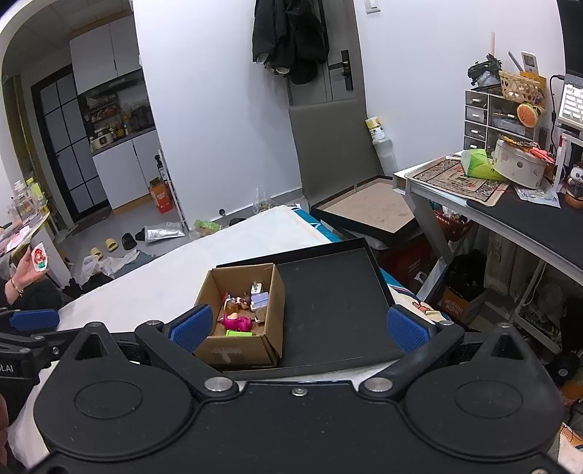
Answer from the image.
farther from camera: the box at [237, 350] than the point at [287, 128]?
no
